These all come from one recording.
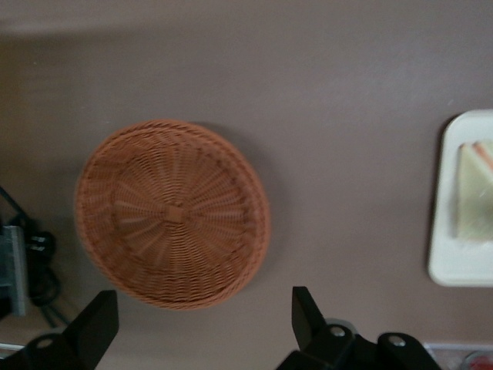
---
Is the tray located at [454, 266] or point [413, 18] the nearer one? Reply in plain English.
Point [413, 18] is closer.

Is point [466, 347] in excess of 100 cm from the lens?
no

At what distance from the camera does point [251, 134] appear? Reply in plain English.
Close to 45.1 cm.

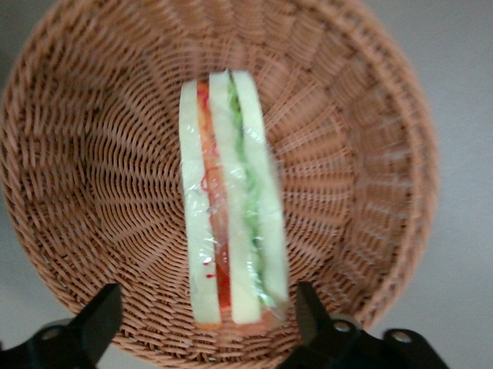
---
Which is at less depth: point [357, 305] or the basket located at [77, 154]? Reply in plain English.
Closer: point [357, 305]

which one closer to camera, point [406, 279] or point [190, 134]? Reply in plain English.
Point [190, 134].

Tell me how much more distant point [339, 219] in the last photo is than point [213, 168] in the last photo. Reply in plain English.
Roughly 7.6 cm.

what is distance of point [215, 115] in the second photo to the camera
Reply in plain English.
16.8 cm from the camera.

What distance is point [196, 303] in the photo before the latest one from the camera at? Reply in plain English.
Roughly 46.7 cm from the viewpoint.

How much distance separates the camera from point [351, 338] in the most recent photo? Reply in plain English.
Depth: 10.0 cm.

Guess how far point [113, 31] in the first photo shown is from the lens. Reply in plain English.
Depth: 43.6 cm.

